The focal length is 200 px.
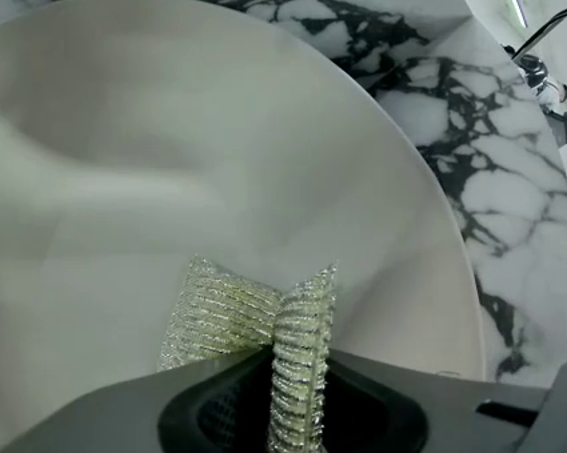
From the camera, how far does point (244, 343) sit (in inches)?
3.93

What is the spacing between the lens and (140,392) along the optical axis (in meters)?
0.04

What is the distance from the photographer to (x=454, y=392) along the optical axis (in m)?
0.04

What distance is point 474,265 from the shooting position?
78 millimetres

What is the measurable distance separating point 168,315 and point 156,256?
0.125 ft

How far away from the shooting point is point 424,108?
0.10 metres

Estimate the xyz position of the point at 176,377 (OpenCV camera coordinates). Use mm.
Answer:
(-39, 53, 56)

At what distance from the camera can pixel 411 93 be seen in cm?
11.2

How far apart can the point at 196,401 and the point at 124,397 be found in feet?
0.08

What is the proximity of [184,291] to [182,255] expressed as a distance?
0.02 meters

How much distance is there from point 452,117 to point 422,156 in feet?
0.10

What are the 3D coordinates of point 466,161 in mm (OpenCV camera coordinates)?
(96, -37, 85)

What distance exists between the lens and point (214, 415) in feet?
0.16

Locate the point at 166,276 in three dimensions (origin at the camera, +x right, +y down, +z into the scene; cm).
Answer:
(-7.4, 3.0, 11.4)

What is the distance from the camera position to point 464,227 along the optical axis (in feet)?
0.28

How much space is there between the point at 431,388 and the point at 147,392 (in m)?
0.09

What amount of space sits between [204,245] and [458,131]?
0.16 meters

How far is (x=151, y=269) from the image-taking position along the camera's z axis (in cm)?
11.5
